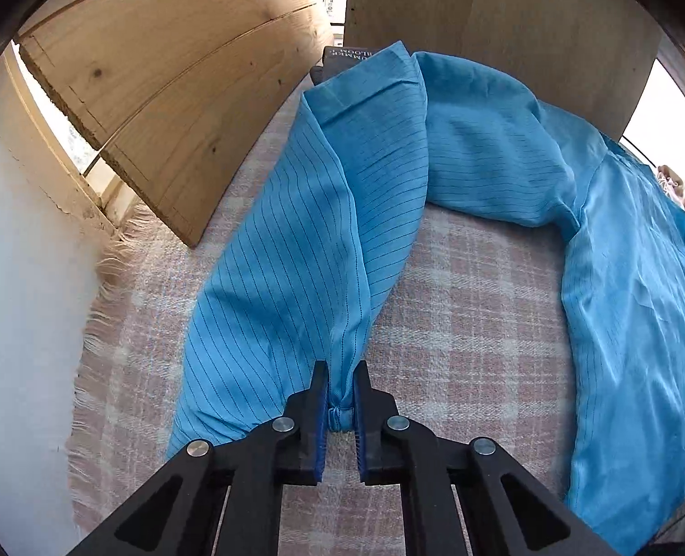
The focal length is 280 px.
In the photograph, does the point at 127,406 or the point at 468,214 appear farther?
the point at 468,214

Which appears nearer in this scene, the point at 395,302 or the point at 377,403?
the point at 377,403

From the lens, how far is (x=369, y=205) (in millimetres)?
161

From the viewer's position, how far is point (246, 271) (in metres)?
0.157

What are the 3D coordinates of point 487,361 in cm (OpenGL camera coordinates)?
(10.2, -5.8, -17.1)

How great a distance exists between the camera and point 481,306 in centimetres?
18.9

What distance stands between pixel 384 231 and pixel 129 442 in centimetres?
23.0

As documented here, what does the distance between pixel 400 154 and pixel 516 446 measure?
0.700 ft

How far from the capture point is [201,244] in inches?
8.01

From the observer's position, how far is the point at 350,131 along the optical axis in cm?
17.0

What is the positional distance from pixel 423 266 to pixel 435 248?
0.066ft

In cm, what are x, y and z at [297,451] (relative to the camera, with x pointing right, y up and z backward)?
(-1.4, -5.3, -7.3)

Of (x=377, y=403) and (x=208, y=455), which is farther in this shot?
(x=377, y=403)

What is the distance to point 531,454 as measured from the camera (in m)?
0.138

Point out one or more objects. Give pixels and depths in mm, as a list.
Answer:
- sleeve [300,269]: 151 mm
- plaid cloth [472,314]: 186 mm

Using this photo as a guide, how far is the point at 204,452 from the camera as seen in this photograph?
64mm

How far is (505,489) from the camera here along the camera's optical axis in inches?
2.04

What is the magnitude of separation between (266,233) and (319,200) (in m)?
0.037
